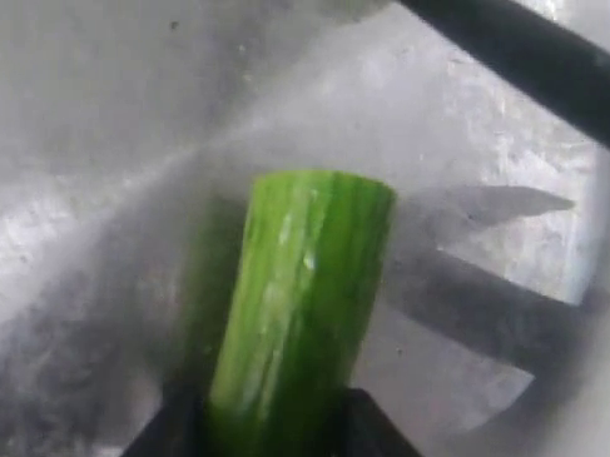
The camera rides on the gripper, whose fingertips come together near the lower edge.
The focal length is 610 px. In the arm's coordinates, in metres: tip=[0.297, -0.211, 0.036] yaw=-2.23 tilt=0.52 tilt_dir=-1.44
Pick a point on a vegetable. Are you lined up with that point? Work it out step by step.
Vegetable: pixel (294, 351)
Where the gripper would land: (269, 437)
Error right in the picture ≈ -0.005 m (as if seen from straight overhead; perspective puts the point's pixel right of the landing spot)
Error up in the picture ≈ 0.019 m
Picture right, in the arm's axes = (cos(yaw), sin(yaw)) = (cos(-2.23), sin(-2.23)) = (-0.612, -0.790)
Picture up, in the arm's axes = (-sin(yaw), cos(yaw)) = (0.790, -0.612)
Move = error right × picture right + error up × picture up = -0.005 × (-0.612, -0.790) + 0.019 × (0.790, -0.612) = (0.018, -0.008) m
Target = tip + move = (0.297, -0.211) + (0.018, -0.008) = (0.315, -0.219) m
Length of the move = √(0.018² + (-0.008)²) = 0.01970 m
Lined up (within 0.02 m)? 0.01970 < 0.02, so yes
